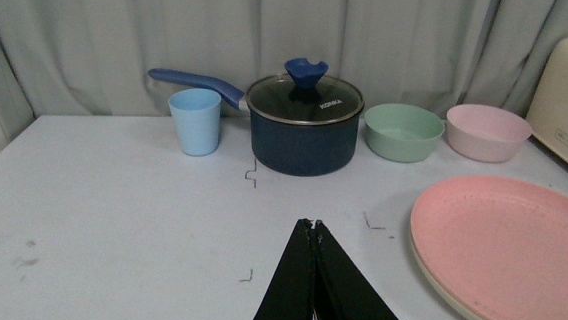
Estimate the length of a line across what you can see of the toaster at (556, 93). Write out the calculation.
Physical size ≈ 16.4 cm
Opposite edges: (556, 45), (556, 154)
Size in pixels = 154 − 45 = 109 px
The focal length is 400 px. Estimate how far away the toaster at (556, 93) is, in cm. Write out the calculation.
Distance = focal length × physical size ÷ size in pixels = 400 × 16.4 ÷ 109 = 60.2 cm
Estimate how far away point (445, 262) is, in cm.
41.2
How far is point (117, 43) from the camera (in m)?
0.613
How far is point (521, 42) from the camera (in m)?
0.602
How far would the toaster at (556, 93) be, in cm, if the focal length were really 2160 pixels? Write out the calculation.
Distance = focal length × physical size ÷ size in pixels = 2160 × 16.4 ÷ 109 = 325.0 cm
